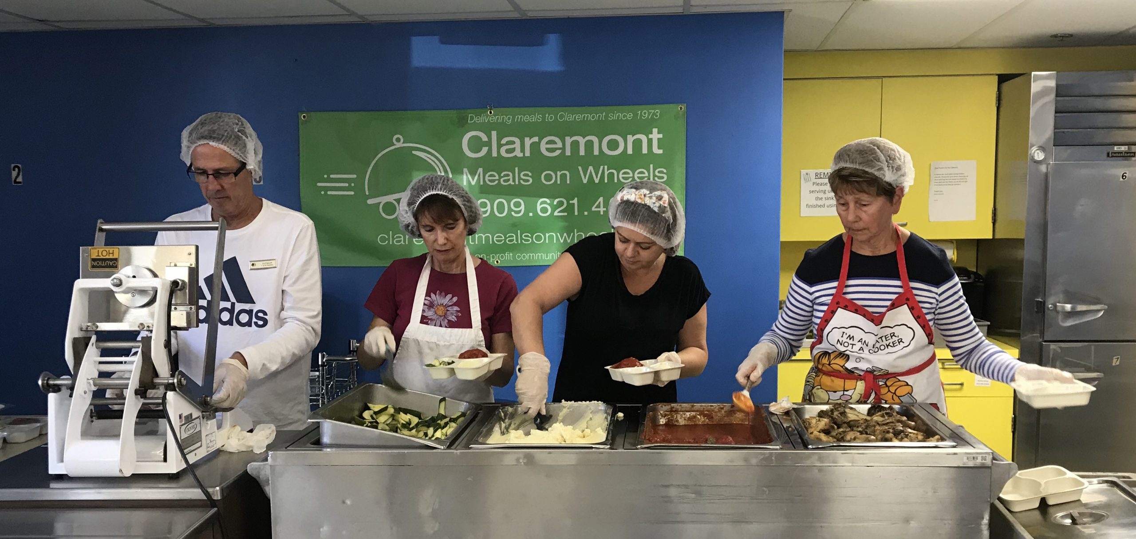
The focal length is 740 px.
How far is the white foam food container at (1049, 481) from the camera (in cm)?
179.5
